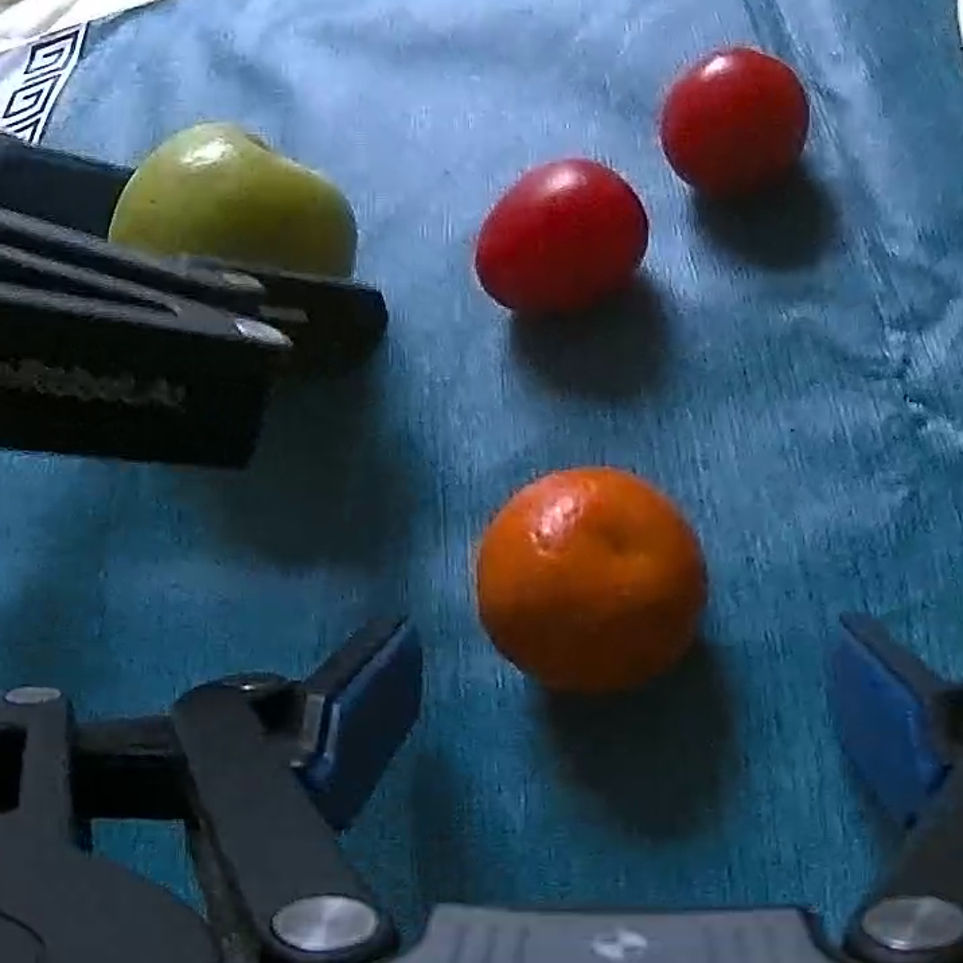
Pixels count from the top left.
more distant of the green apple at (217, 190) / the small orange at (591, 573) - the green apple
width of the small orange at (591, 573) - 3.6 cm
